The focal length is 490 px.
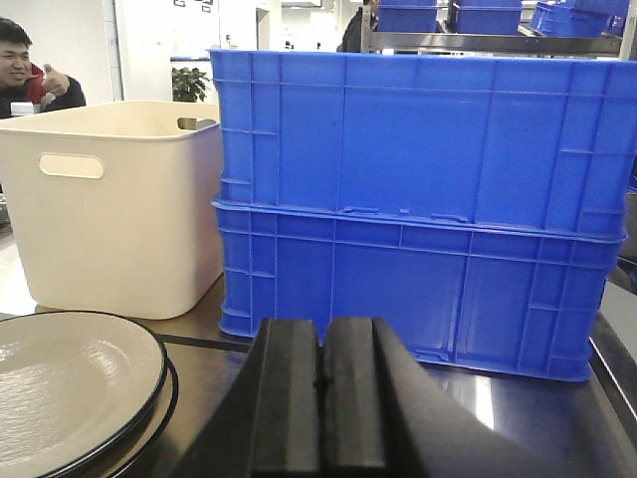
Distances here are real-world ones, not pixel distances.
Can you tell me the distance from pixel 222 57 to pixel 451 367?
404 millimetres

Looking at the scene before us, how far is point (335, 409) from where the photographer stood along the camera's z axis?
0.084 metres

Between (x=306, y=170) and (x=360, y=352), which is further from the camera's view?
(x=306, y=170)

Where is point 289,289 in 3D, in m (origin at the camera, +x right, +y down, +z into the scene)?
(-0.030, 0.076, 0.553)

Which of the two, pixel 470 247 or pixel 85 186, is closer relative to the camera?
pixel 470 247

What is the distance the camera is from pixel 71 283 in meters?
0.610

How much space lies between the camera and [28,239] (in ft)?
1.968

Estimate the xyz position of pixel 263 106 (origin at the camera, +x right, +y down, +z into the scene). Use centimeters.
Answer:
(-5.3, -11.7, 49.8)

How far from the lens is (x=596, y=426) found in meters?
0.457

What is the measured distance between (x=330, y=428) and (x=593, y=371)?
0.555m

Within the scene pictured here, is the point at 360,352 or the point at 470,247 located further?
the point at 470,247

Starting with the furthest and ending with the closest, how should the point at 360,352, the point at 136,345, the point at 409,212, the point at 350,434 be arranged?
the point at 409,212 → the point at 136,345 → the point at 360,352 → the point at 350,434

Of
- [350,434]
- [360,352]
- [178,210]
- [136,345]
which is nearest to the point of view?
[350,434]

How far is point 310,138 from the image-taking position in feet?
1.633

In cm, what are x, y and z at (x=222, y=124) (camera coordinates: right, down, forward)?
(-9.7, -10.1, 51.4)

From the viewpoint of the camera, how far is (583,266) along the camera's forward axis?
480 millimetres

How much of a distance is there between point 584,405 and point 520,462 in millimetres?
506

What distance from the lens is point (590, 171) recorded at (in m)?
0.453

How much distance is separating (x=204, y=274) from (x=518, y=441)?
0.411 meters

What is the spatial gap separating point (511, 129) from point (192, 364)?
1.317 feet

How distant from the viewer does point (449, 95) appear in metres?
0.458

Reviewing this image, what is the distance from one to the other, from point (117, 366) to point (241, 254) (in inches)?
6.83

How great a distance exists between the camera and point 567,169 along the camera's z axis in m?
0.459
